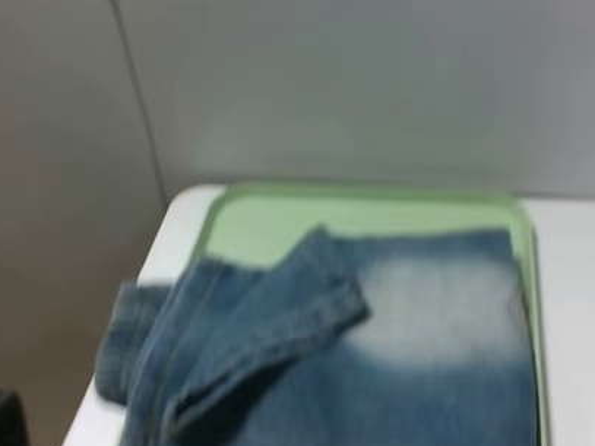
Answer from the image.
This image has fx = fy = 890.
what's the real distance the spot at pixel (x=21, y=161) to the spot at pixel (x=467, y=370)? roughly 19.5 in
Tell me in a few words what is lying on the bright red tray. The tray is light green; denim clothing is on it.
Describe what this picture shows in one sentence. A piece of blue denim clothing lies partly folded over a light green tray on a white surface, with a grey panel behind it.
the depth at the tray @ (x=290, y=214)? roughly 29.0 in
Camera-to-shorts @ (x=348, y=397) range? roughly 21.6 in
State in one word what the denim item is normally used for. Wearing
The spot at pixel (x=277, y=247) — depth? roughly 27.6 in
